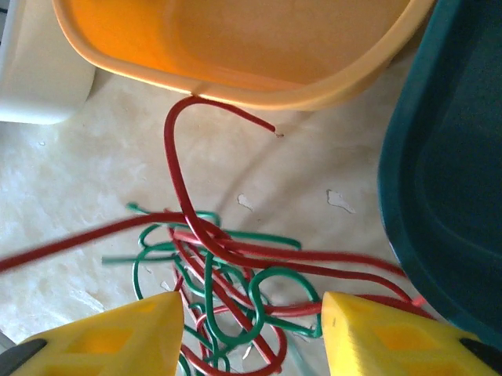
**Question:** What's the along-axis gap between the gripper tips and the orange tub seen at (259, 54) in millimeters? A rough figure will do.
**Answer:** Around 115 millimeters.

**Question:** What's the along-axis gap between the gripper tips and the dark teal plastic tub seen at (440, 175) in millimeters? A rough figure will do.
**Answer:** Around 58 millimeters.

**Question:** The dark teal plastic tub seen at (440, 175) is on the left or the right of the end effector?
**Answer:** Right.

**Question:** Could you work out how far sideways the hand must move to line up with the orange tub seen at (259, 54) in millimeters? A rough figure will do.
**Answer:** 4 millimeters to the right.

